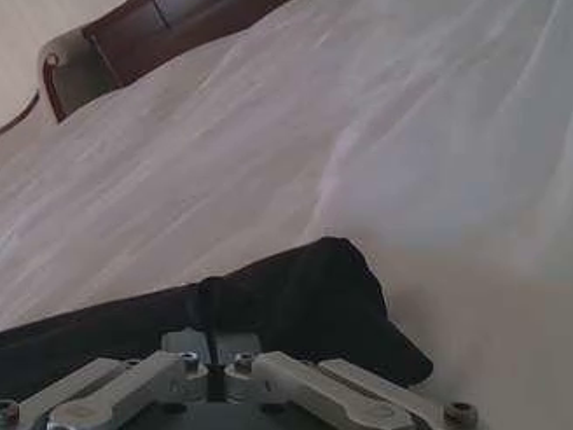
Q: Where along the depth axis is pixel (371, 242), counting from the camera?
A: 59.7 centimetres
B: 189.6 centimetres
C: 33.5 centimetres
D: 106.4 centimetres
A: C
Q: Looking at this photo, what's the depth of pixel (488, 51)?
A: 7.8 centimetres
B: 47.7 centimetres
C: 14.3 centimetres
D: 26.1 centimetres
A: B
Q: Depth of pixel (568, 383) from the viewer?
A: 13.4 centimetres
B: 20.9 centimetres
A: B
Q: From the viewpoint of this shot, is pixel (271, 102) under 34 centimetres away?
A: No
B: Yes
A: A
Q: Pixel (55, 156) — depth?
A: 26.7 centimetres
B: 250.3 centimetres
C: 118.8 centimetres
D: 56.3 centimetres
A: C
